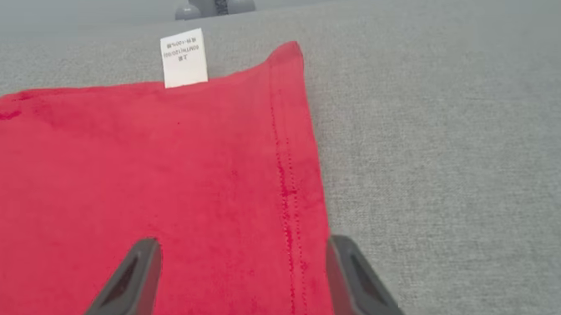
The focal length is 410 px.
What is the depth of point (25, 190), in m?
0.20
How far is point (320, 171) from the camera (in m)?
0.18
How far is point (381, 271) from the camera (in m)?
0.15
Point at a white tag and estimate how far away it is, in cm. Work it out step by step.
Position in the image: (180, 46)
Opposite edges: (180, 33), (187, 84)
Size in pixels = √((187 − 180)² + (84 − 33)²) = 51 px
Actual size ≈ 3.0 cm
Depth = focal length × actual size / size in pixels = 410 × 3.0 / 51 = 24.1 cm
